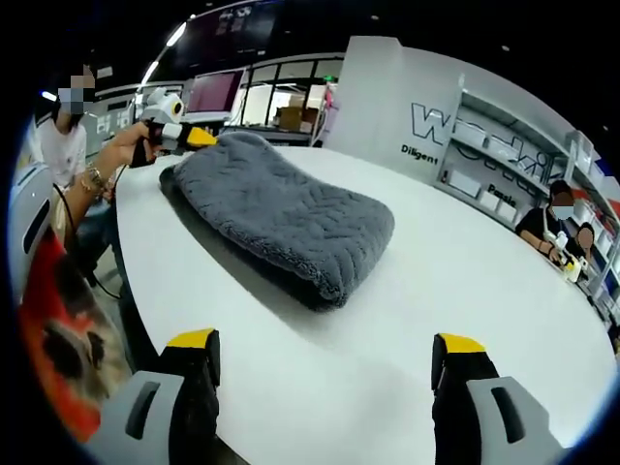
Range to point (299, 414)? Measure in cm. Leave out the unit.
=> 8.7
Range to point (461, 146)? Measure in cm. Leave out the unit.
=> 191.4
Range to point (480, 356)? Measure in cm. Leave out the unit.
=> 6.5
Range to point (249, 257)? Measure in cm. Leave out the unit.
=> 19.8
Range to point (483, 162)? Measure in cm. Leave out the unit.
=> 181.3
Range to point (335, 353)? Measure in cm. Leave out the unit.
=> 12.9
